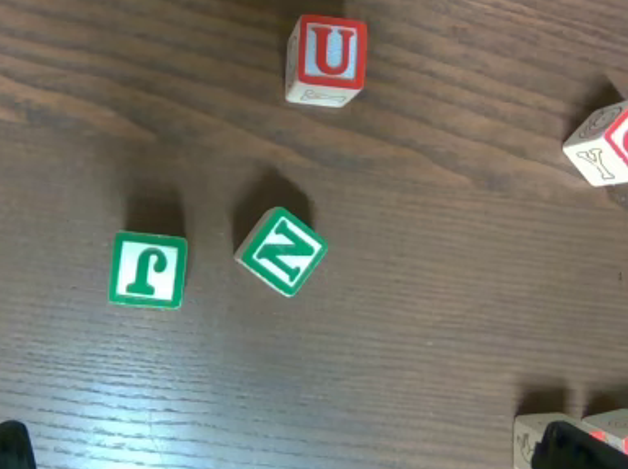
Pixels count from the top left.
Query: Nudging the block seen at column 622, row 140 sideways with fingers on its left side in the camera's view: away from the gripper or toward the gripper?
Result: away from the gripper
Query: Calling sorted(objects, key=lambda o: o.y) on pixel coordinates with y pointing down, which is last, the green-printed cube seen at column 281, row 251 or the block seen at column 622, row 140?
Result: the green-printed cube
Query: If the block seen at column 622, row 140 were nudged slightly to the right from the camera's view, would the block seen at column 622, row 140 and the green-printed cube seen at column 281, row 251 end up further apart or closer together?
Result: further apart
